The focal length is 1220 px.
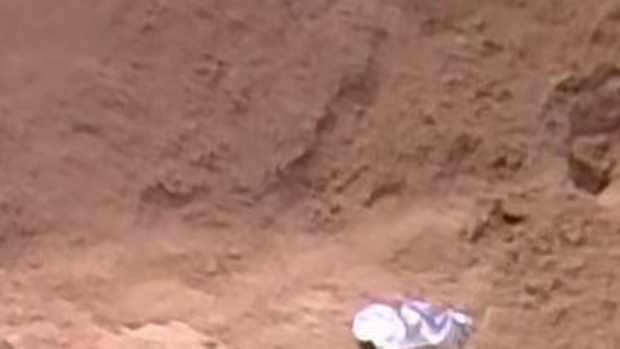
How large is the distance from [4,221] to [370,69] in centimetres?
81.5

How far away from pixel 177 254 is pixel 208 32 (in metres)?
0.552

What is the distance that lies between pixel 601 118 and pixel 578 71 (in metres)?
0.101

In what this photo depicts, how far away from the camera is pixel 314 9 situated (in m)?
2.646

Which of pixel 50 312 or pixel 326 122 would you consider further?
pixel 326 122

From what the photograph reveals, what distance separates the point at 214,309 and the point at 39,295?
1.212 ft

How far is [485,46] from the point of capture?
2441mm

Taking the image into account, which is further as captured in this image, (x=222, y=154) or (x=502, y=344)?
(x=222, y=154)

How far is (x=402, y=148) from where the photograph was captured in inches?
93.03

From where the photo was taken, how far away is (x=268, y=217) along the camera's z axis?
2.268 meters

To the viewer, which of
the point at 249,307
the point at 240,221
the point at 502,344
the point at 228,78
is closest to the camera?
the point at 502,344

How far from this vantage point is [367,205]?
7.649 feet

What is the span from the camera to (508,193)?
2182mm

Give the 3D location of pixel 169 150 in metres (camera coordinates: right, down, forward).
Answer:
(-0.272, -0.047, 2.369)

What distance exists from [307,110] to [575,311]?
751mm

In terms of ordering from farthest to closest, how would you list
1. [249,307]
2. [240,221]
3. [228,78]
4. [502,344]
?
[228,78]
[240,221]
[249,307]
[502,344]

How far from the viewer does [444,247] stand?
216.2 centimetres

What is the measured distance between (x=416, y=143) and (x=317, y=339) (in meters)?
0.593

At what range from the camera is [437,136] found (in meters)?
2.357

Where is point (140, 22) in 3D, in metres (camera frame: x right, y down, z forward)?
(-0.373, -0.335, 2.683)

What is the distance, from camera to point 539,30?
8.349 feet

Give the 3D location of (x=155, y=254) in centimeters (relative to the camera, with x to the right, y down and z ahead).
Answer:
(-29.3, 15.2, 230.3)

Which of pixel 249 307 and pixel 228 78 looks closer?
pixel 249 307
